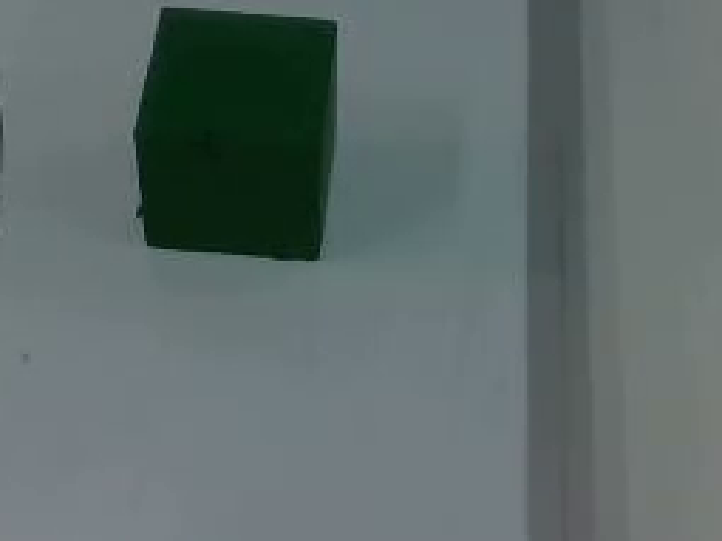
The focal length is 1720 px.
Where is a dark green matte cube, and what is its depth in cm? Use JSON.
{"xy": [236, 109], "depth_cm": 45.3}
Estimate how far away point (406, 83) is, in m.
0.532
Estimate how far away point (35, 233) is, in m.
0.496
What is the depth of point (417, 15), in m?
0.552
